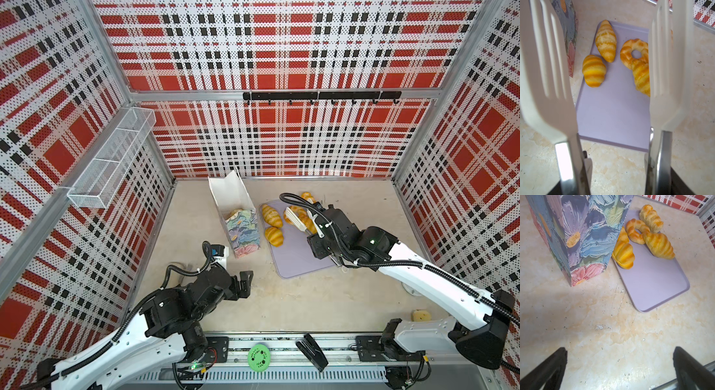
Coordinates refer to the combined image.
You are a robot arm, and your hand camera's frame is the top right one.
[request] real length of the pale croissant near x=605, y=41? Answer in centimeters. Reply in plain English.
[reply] Looks like 12.8 centimeters.
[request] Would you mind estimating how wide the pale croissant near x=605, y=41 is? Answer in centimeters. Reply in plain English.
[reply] Approximately 6.7 centimeters.
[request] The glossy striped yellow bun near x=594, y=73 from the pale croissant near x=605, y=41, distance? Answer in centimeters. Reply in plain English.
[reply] 10.5 centimeters or so.
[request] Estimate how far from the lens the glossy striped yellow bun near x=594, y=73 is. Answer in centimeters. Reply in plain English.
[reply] 30.1 centimeters, roughly.
